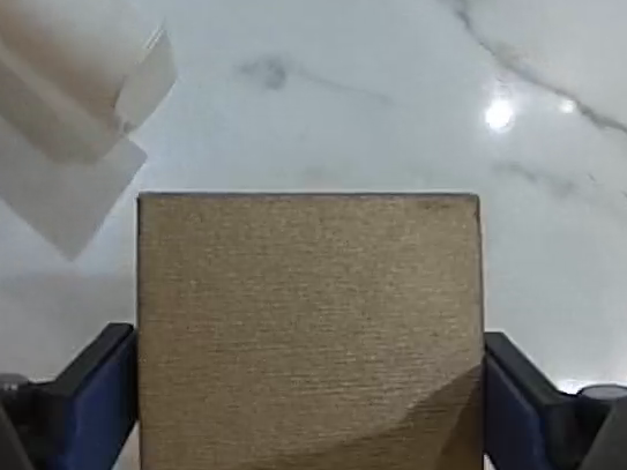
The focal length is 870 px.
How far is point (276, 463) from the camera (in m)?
0.12
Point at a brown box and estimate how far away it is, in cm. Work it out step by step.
Location: (307, 332)
Edges: (139, 367), (480, 367)
Span in the image = 480 − 139 = 341 px
Real span ≈ 5.0 cm
Distance from the camera = focal length × real span ÷ span in the image = 870 × 5.0 ÷ 341 = 12.8 cm
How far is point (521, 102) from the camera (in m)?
0.36
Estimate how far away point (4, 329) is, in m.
0.28
